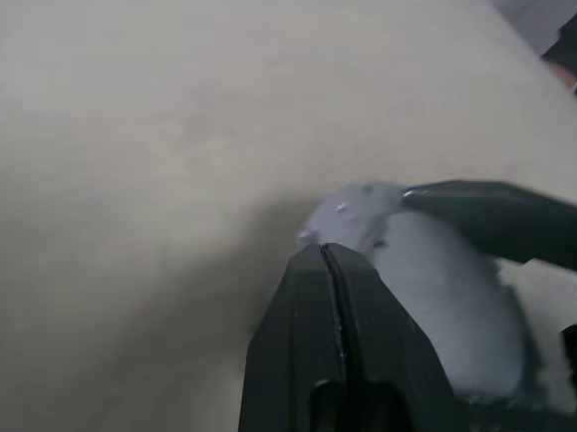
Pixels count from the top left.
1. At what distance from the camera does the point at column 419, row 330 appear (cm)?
6.5 centimeters.
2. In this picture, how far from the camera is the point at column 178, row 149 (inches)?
5.9 inches.
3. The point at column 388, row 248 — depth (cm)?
12.3 centimeters.
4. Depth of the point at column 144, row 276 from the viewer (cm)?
11.7 centimeters.
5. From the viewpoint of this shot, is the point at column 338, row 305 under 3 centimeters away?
No.
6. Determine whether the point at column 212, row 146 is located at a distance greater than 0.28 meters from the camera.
No.
